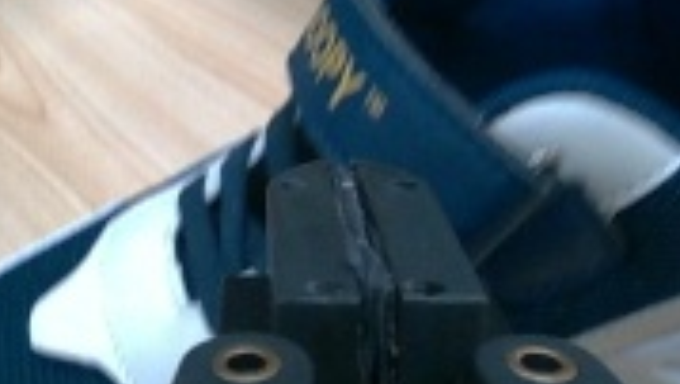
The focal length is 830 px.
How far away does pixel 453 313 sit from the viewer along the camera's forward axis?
0.077 metres

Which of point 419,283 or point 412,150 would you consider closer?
point 419,283

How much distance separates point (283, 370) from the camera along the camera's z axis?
70 mm

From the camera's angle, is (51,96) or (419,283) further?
(51,96)

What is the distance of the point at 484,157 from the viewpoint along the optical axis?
0.115 m

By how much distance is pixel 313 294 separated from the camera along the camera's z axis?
0.078 meters

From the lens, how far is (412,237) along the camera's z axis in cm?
8.8

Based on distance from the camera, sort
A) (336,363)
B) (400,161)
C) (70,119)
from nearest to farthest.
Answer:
1. (336,363)
2. (400,161)
3. (70,119)

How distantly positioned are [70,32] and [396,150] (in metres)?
0.239

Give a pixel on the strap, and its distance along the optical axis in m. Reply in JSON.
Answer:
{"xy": [453, 134], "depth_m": 0.117}

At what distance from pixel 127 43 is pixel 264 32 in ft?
0.171

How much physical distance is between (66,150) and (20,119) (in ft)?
0.090

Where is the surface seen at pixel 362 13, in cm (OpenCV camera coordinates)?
(0.3, -2.8, 13.2)

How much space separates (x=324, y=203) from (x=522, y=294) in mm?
51

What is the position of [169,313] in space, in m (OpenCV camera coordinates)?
(-0.032, 0.022, 0.149)

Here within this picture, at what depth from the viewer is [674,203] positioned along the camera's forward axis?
0.426ft

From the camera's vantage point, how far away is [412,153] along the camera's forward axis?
0.114 meters

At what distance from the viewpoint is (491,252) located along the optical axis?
4.83 inches
